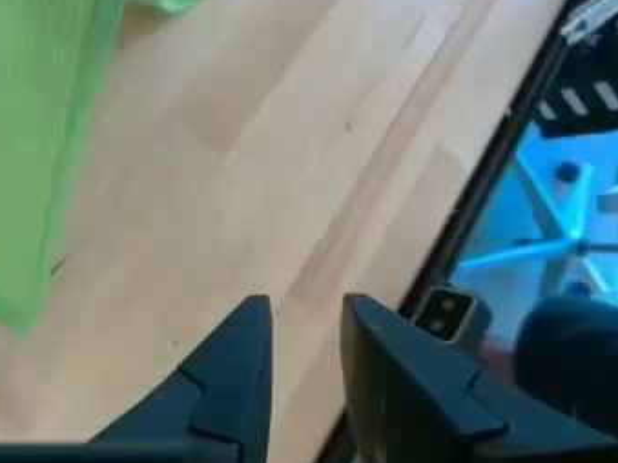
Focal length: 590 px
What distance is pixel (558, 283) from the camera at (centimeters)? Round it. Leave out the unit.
189
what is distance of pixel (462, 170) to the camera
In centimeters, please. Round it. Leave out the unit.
52
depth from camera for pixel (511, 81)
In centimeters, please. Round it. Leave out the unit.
55
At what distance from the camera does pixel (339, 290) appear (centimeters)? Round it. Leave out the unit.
44
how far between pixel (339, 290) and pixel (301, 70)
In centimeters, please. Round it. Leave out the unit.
16
